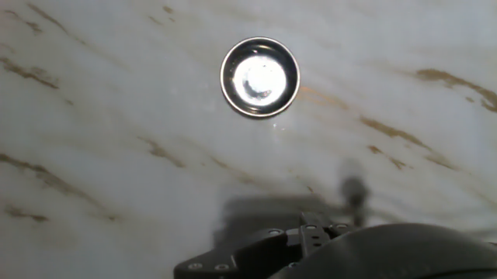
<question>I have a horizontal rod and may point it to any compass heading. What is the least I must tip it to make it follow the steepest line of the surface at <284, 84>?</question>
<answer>4 degrees.</answer>
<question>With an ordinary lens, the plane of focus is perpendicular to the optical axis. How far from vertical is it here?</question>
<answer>89 degrees.</answer>
